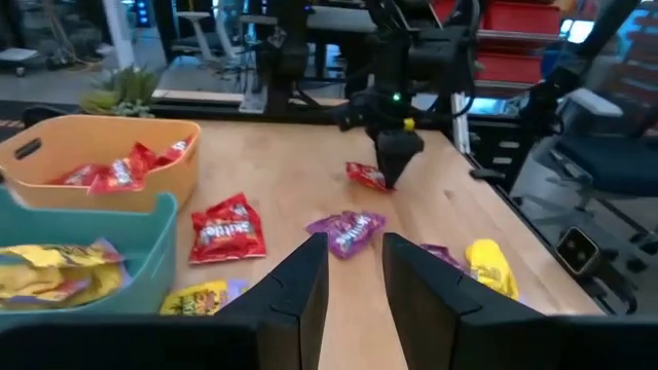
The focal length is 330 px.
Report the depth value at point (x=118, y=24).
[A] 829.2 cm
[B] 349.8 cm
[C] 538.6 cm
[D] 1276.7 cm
[B] 349.8 cm
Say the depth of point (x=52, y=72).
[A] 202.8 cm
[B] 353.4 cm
[B] 353.4 cm
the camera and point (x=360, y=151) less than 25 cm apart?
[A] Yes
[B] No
[B] No
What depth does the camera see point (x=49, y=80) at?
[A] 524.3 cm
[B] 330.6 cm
[B] 330.6 cm
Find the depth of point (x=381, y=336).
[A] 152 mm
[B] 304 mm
[B] 304 mm
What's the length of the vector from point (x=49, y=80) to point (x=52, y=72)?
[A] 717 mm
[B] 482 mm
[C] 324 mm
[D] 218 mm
[C] 324 mm
